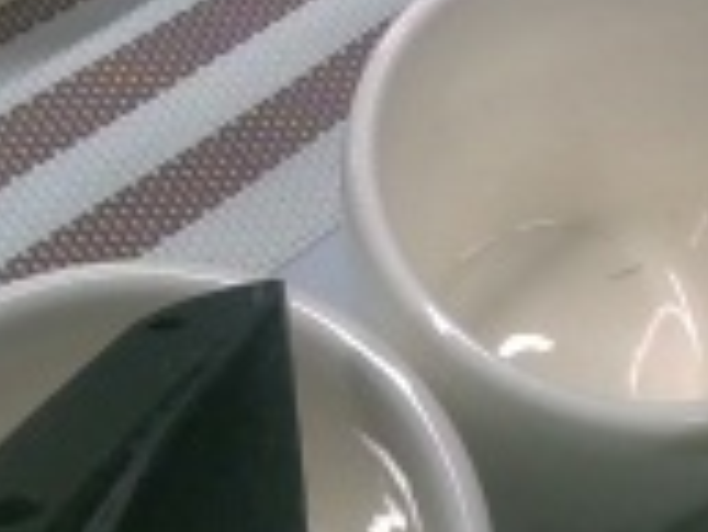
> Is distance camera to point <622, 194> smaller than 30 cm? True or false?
True.
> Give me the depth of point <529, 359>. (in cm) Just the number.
18.2
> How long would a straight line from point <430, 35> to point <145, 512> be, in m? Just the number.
0.076
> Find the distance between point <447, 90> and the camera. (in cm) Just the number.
14.4
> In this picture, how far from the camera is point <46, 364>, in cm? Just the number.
11.4
